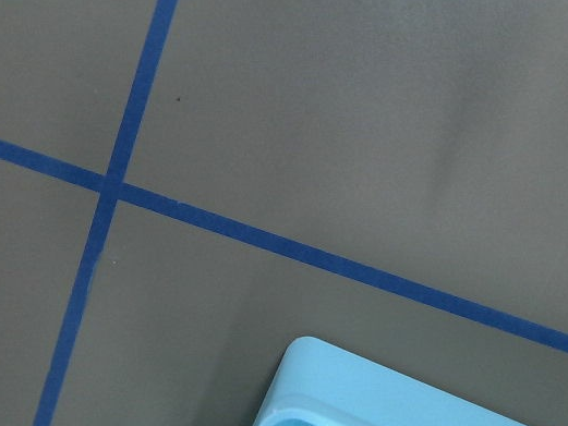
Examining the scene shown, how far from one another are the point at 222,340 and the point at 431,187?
153 mm

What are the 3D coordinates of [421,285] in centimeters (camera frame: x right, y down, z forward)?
(8.0, 4.3, 29.0)

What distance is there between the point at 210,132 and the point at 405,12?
0.126 meters

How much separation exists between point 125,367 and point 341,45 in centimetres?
23.1

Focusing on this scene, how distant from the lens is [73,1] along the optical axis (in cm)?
28.9

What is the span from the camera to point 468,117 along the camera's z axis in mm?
279

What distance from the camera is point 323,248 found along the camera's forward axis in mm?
294

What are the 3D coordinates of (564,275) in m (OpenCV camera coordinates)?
(0.162, 0.036, 0.284)

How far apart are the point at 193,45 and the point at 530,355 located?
265 mm

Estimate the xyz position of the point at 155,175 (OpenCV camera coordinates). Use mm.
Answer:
(-75, -22, 296)

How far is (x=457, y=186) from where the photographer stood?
28.3 cm

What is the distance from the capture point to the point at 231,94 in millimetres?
288

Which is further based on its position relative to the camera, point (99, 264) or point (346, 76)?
point (99, 264)

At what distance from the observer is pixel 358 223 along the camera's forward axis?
290 millimetres

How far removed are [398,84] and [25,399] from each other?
297 millimetres

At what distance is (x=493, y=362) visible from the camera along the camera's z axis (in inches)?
11.51

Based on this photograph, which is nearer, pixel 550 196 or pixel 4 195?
pixel 550 196

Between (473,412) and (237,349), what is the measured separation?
0.141m

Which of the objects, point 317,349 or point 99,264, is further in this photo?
point 99,264

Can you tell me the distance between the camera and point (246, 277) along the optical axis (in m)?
0.299

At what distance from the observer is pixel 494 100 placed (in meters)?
0.277
